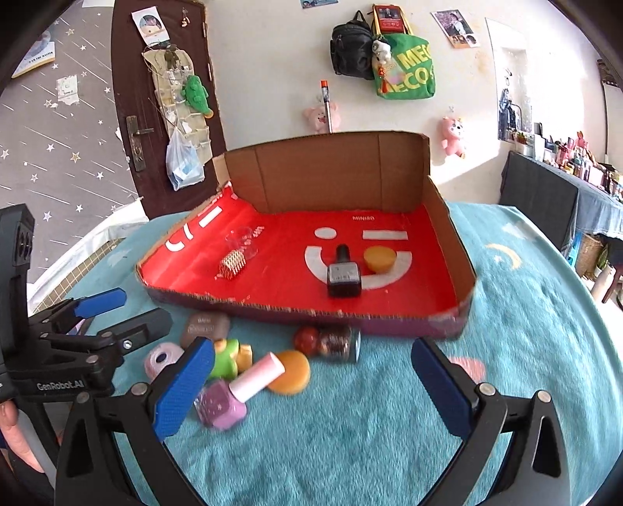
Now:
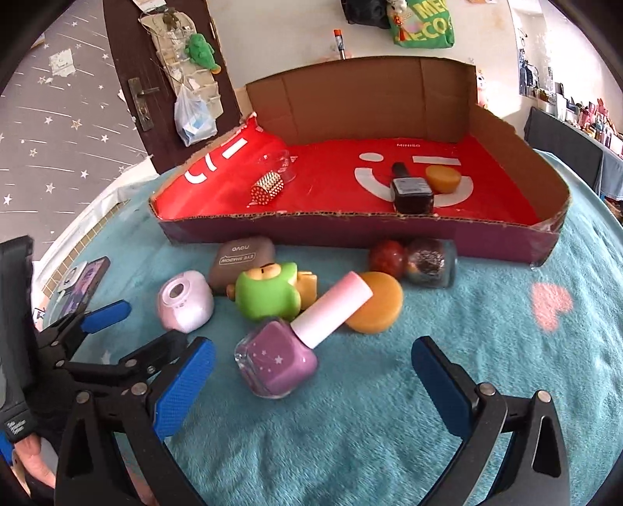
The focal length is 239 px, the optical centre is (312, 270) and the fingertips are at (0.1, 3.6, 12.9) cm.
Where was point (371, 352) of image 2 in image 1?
[286, 408]
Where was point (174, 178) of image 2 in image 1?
[156, 247]
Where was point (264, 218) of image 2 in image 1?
[218, 303]
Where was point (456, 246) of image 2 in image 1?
[363, 332]
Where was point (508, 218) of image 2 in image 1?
[428, 299]
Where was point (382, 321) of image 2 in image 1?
[292, 388]
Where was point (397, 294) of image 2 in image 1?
[305, 370]
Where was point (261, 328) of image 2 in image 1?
[211, 385]
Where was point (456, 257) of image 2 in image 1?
[360, 342]
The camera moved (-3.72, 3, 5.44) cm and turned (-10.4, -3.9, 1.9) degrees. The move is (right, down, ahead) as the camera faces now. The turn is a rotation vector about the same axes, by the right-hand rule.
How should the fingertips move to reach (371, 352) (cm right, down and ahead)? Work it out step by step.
In image 1: (286, 408)
Lens distortion: too large to triangulate
Estimated depth ≈ 12.1 cm
Right of the camera ≈ 3.2 cm
Down from the camera ≈ 4.5 cm
From the fingertips = (right, down, depth) - fingertips = (3.2, 4.5, 12.1) - (0.1, 3.6, 12.9) = (3.1, 0.9, -0.8) cm
Between the fingers? maybe
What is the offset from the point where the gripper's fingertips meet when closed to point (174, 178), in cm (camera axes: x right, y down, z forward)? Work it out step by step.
In image 1: (156, 247)
Lens distortion: too large to triangulate
Estimated depth ≈ 22.4 cm
Right of the camera ≈ -15.6 cm
Down from the camera ≈ -10.4 cm
From the fingertips = (right, down, depth) - fingertips = (-15.6, -10.4, 22.4) - (0.1, 3.6, 12.9) = (-15.7, -14.0, 9.5) cm
Between the fingers? no
